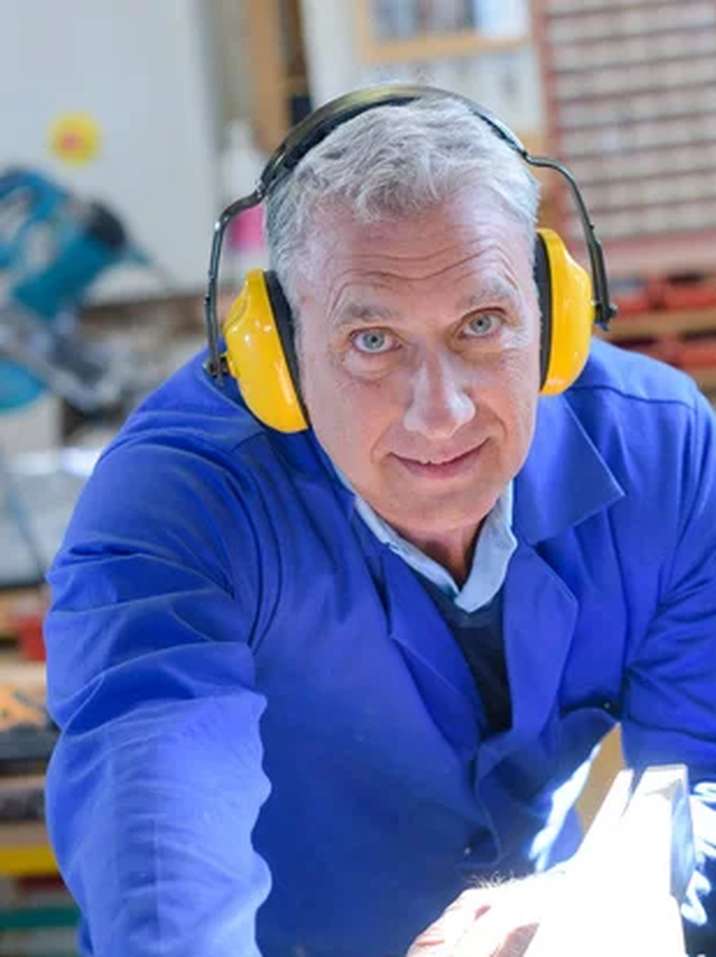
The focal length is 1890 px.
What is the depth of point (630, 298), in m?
4.074
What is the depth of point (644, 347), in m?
4.098
